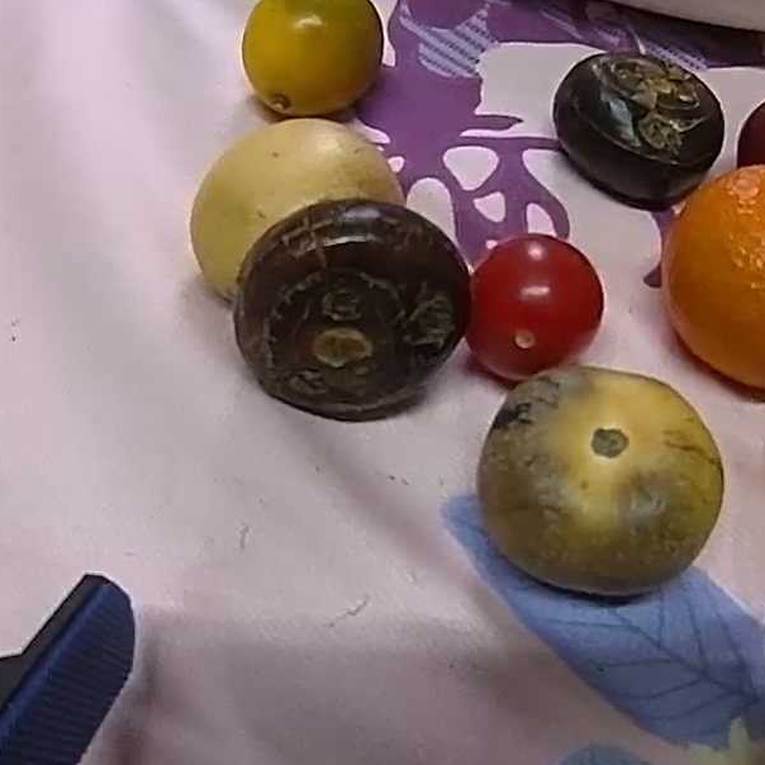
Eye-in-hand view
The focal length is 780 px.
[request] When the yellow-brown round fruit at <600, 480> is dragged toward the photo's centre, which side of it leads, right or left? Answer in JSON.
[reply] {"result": "left"}
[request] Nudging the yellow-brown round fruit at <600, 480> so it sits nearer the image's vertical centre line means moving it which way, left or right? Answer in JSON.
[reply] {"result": "left"}
